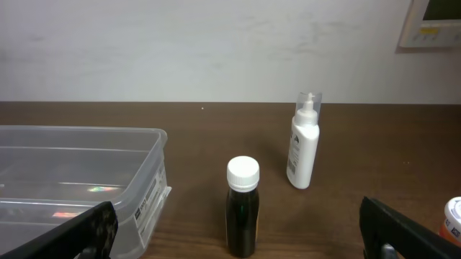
In the real world, the longest dimension of the white spray bottle at <304, 142> is about 137 millimetres.
A grasp on the white spray bottle at <304, 142> requires a jaw opening of about 36 millimetres.
Taking depth into account, the white wall fitting at <436, 21> and the white cap at <243, 173> are 570 millimetres apart.
The distance from the camera to the white cap at <243, 173> is 206 millimetres.
Weighing the white wall fitting at <436, 21> against the white spray bottle at <304, 142> for camera distance, the nearer is the white spray bottle.
